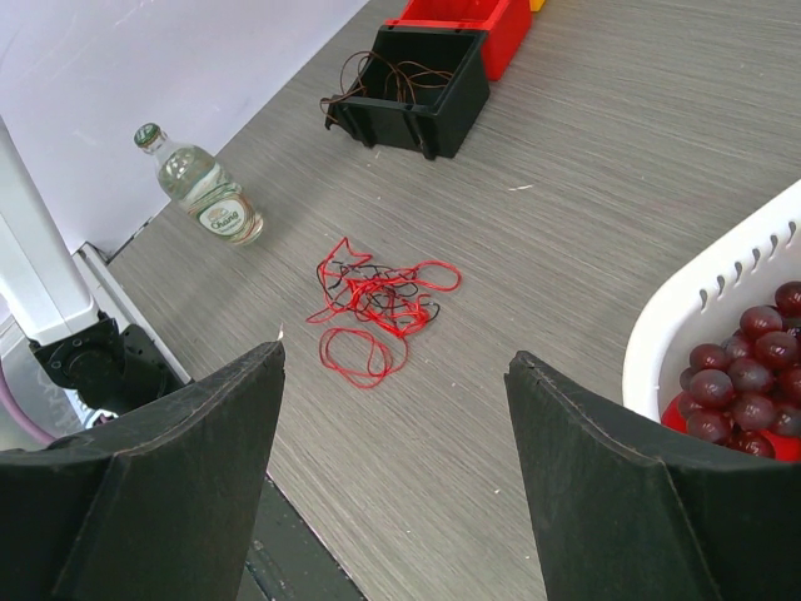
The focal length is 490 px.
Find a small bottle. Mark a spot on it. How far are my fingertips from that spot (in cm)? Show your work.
Where the fingertips would meet: at (393, 359), depth: about 14.9 cm
Small bottle: at (190, 174), depth: about 50.6 cm
Ahead = object depth - fingertip depth = 50.6 - 14.9 = 35.7 cm
Right of the fingertips: about -21.7 cm
Down from the fingertips: about -14.8 cm
Distance = sqrt(ahead^2 + right^2 + down^2) = sqrt(35.7^2 + (-21.7)^2 + (-14.8)^2) = 44.3 cm
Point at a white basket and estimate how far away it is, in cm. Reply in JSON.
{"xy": [696, 307], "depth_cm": 25.4}
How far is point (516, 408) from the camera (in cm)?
14.0
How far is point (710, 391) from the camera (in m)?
0.262
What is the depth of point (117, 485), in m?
0.064
